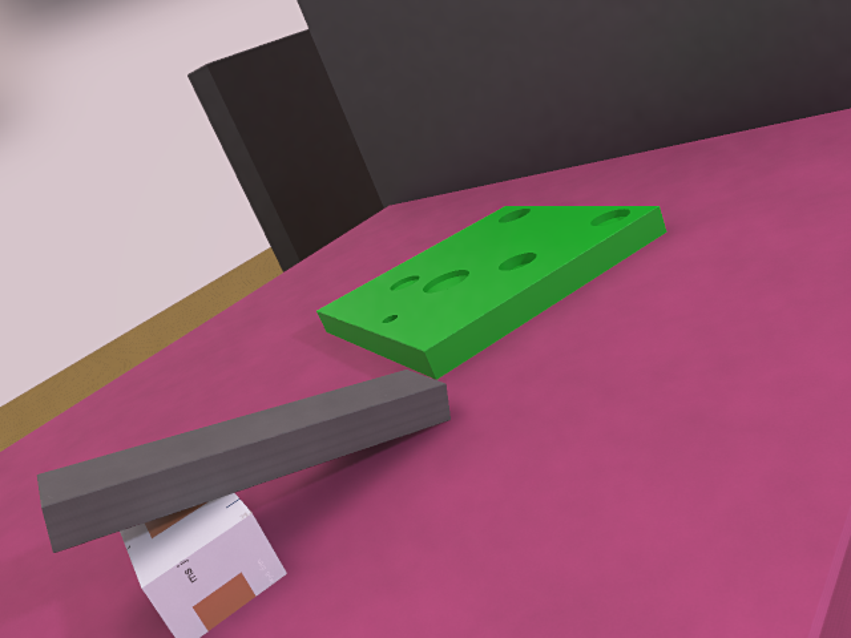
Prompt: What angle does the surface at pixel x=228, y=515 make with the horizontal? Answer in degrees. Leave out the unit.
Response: 0

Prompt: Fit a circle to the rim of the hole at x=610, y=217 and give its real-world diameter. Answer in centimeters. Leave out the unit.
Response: 3.0

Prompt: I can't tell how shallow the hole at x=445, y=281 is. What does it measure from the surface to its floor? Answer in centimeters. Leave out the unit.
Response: 0.5

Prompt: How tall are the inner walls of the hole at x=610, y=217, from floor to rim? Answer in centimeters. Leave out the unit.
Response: 0.6

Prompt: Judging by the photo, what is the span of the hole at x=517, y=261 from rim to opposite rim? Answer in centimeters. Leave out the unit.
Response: 2.9

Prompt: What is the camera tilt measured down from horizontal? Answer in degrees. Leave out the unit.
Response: 20

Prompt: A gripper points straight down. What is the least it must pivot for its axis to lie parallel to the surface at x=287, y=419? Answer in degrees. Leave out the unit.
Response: 73

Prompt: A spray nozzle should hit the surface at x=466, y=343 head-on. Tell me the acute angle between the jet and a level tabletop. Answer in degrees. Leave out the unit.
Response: 0

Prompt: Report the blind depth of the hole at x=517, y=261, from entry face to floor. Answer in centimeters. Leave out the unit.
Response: 0.8

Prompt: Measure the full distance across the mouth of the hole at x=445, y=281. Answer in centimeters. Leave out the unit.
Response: 3.8

